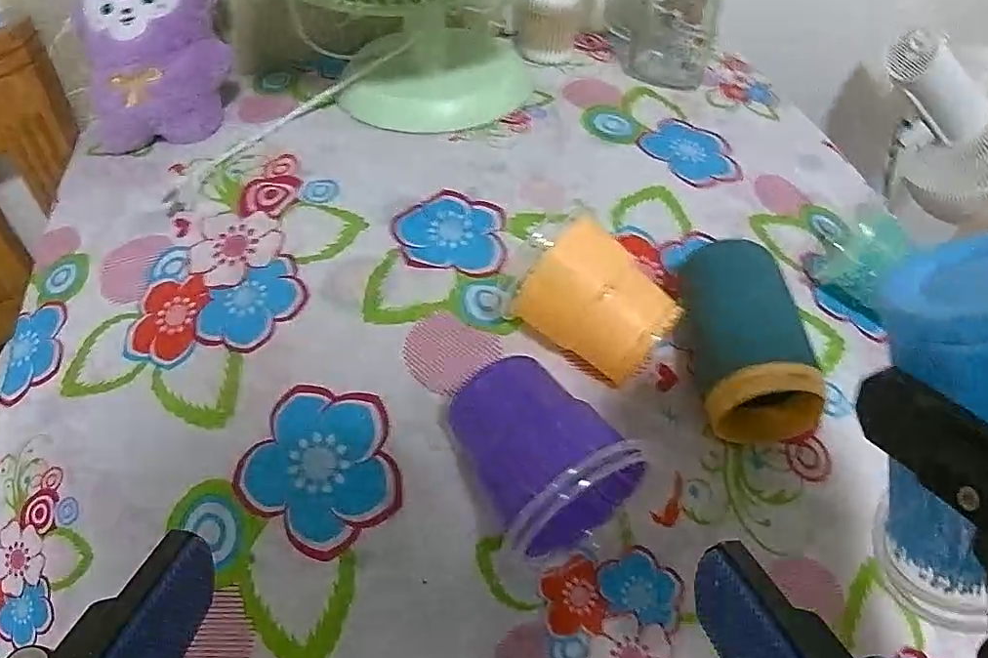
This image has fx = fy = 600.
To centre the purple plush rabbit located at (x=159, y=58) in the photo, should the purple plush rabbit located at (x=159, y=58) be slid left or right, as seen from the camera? right
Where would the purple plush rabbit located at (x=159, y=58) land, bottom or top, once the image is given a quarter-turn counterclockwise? bottom
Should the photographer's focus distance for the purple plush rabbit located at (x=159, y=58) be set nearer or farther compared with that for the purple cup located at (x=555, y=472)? farther
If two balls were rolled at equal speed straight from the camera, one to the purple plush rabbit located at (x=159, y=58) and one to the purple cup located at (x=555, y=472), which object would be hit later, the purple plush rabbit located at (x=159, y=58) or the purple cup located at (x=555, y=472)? the purple plush rabbit
